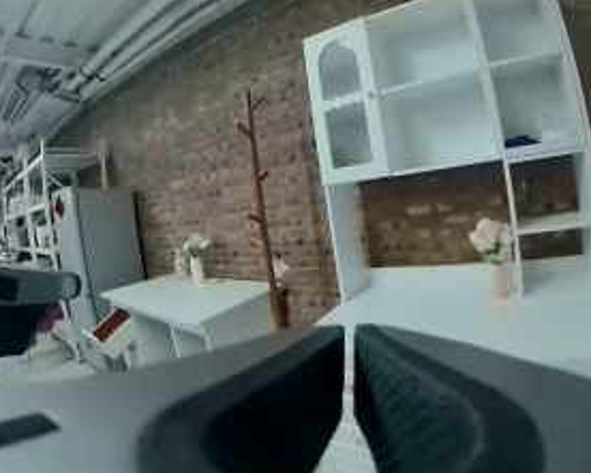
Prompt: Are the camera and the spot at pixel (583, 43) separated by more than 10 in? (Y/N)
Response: Y.

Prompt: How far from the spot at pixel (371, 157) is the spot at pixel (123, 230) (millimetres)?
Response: 2338 mm.

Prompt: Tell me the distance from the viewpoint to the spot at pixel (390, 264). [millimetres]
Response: 1543 mm.

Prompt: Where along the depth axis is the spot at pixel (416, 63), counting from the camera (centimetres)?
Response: 117.8 cm.

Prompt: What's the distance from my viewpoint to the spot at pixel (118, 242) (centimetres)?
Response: 265.1 cm.

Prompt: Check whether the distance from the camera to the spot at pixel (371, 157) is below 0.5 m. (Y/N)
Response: N.

